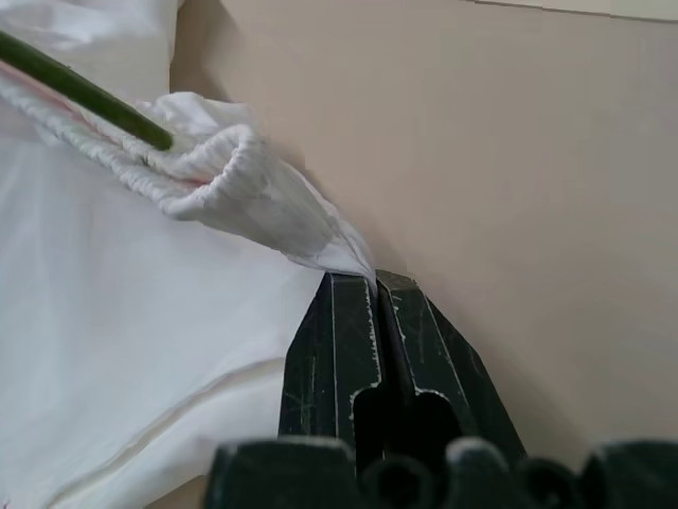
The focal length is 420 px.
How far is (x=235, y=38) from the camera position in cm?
26.0

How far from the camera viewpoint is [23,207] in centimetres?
18.7

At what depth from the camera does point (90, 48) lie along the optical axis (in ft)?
0.61

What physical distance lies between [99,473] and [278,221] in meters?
0.11

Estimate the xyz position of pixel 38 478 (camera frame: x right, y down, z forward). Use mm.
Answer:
(-96, 75, 134)

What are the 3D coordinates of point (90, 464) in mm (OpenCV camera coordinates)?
(-75, 67, 128)

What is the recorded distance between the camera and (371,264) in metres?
0.08

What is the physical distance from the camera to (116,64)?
0.19 meters

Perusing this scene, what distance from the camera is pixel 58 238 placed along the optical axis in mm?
179

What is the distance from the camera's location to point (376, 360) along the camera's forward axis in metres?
0.06

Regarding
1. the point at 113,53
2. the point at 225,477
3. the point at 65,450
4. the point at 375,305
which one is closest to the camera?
the point at 225,477

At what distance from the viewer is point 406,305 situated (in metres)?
0.07

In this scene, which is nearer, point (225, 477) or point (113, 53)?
point (225, 477)

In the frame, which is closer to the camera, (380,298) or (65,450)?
(380,298)

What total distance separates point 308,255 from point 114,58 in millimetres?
167

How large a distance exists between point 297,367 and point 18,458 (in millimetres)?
143

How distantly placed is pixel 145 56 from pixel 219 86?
52mm

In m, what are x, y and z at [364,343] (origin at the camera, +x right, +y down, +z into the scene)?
(0.005, 0.014, 0.063)

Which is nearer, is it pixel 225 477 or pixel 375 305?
pixel 225 477

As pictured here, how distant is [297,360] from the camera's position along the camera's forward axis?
63 millimetres

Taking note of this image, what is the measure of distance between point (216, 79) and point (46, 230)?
0.13m

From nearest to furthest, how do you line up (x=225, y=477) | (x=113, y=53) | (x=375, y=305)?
(x=225, y=477), (x=375, y=305), (x=113, y=53)
